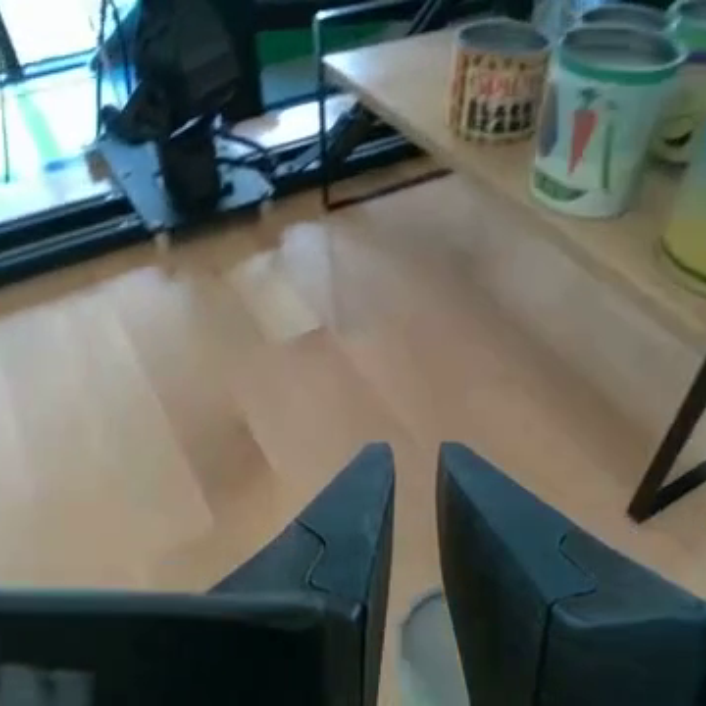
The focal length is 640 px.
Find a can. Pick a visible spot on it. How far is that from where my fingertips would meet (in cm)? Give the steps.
Where the fingertips would meet: at (411, 470), depth ≈ 11.0 cm
Can: at (614, 71), depth ≈ 30.7 cm
Forward = object depth − fingertip depth = 30.7 − 11.0 = 19.7 cm
Right of the fingertips ≈ 11.8 cm
Down from the fingertips ≈ -16.0 cm
Straight-line distance = √(forward² + right² + down²) = √(19.7² + 11.8² + (-16.0)²) = 28.0 cm
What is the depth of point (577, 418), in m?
0.450
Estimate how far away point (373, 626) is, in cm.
6.7
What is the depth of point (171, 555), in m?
0.383
